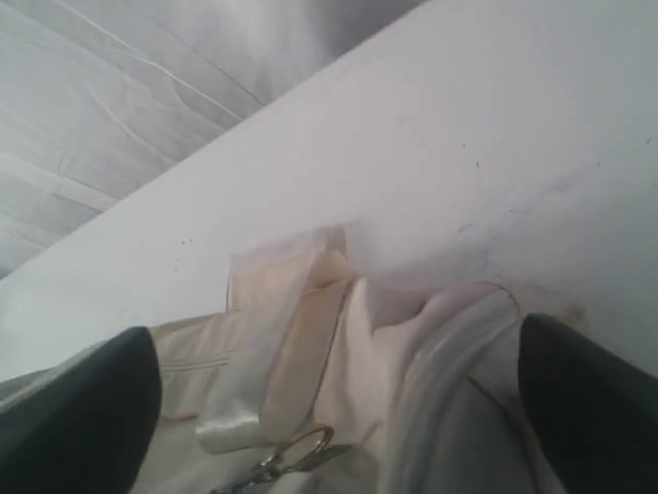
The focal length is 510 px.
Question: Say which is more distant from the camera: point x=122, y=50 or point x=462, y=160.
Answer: point x=122, y=50

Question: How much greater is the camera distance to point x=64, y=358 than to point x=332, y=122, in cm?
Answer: about 18.0 cm

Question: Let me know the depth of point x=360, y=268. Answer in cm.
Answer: about 41.5 cm

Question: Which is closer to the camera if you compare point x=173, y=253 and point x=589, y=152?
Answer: point x=589, y=152

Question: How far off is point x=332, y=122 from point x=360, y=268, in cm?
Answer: about 17.7 cm

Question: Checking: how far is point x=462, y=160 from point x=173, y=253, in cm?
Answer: about 38.3 cm

